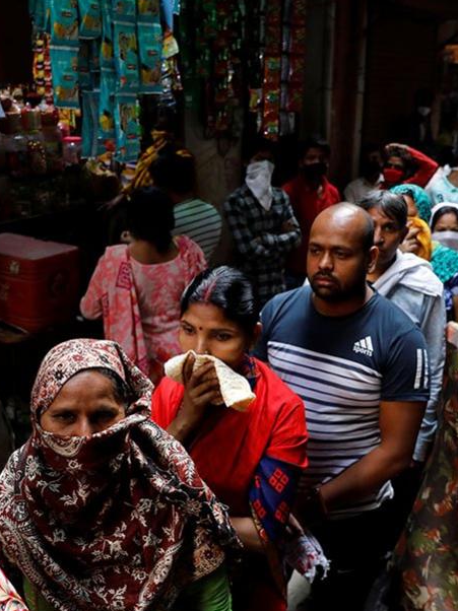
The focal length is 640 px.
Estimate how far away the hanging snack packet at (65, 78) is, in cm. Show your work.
Edge pixels: (64, 44), (64, 107)
Real span ~ 36.8 cm
Span in pixels = 107 - 44 = 63 px
Depth = focal length * real span / span in pixels = 640 * 36.8 / 63 = 373.8 cm
